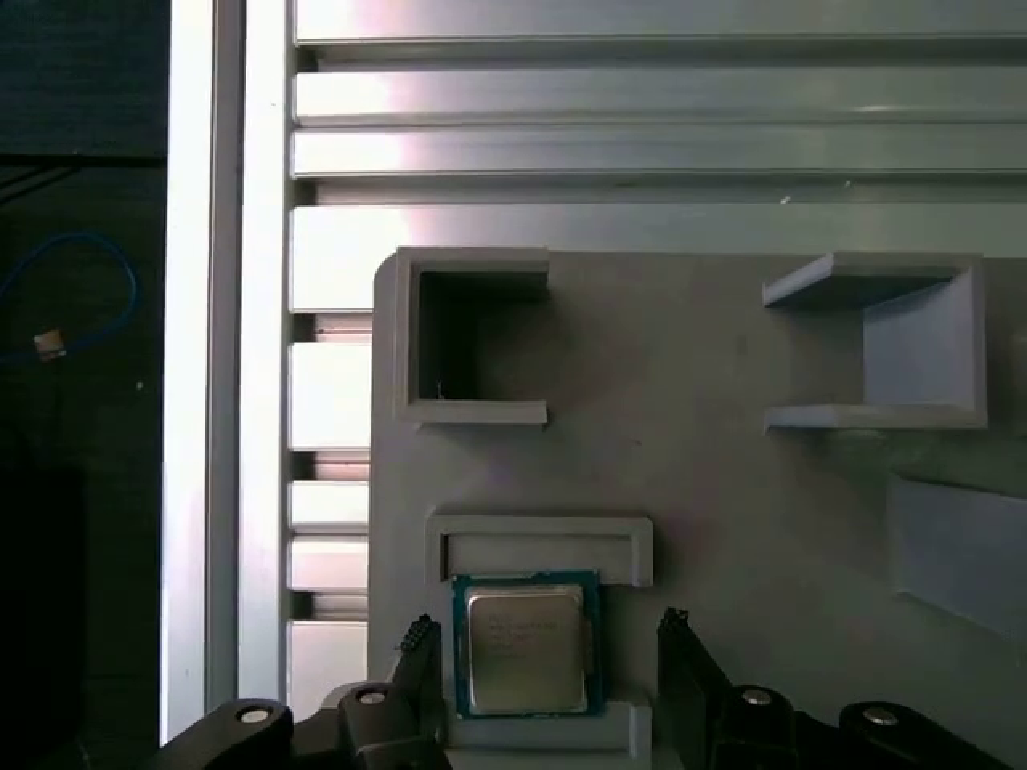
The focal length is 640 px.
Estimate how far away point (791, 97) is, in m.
0.182
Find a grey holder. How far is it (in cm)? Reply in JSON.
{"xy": [918, 300], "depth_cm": 14.9}
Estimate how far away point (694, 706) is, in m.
0.115
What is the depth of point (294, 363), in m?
0.182
